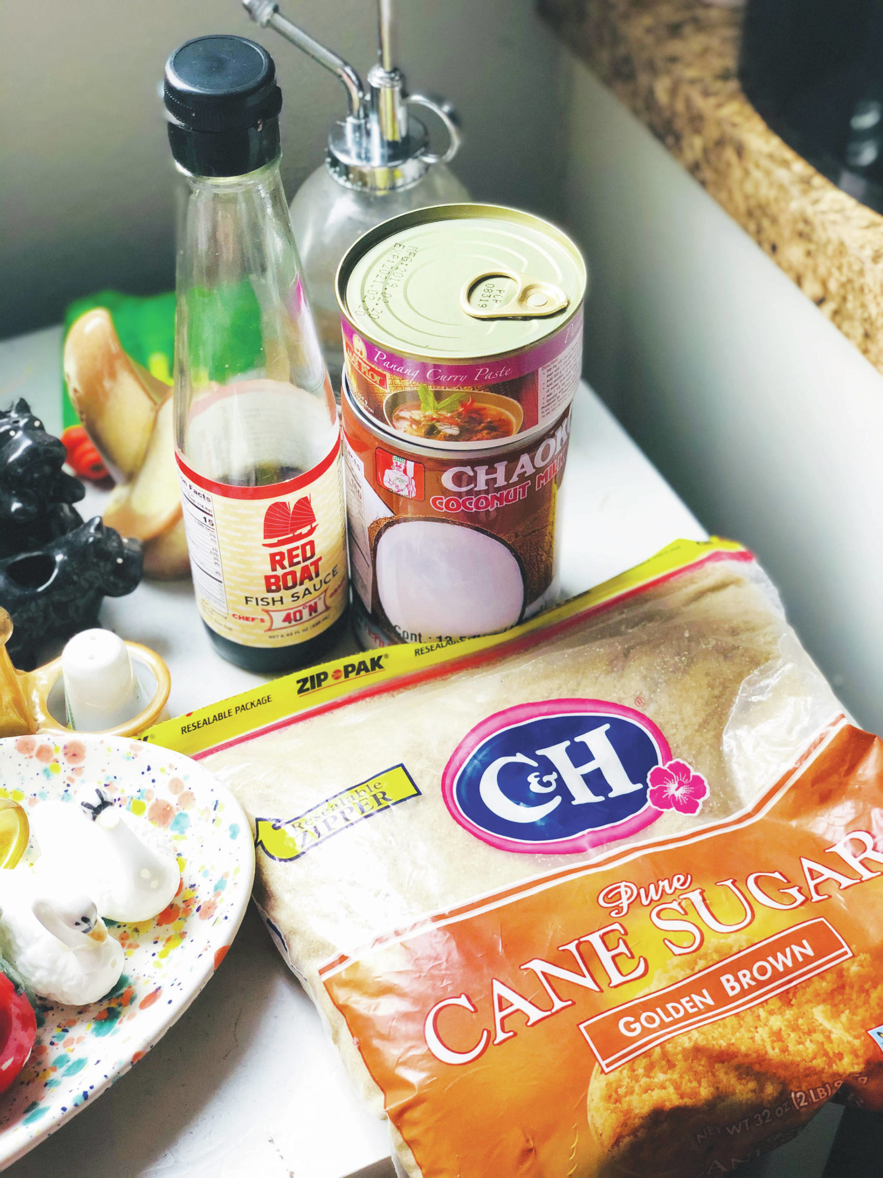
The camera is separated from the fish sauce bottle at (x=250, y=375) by 55.3 cm.
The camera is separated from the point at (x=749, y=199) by 62.9 cm.
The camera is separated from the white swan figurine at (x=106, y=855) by 48.1 cm.
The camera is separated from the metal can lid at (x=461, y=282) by 50.5 cm.
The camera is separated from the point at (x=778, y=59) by 65.9 cm.
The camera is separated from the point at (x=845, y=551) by 63.8 cm.
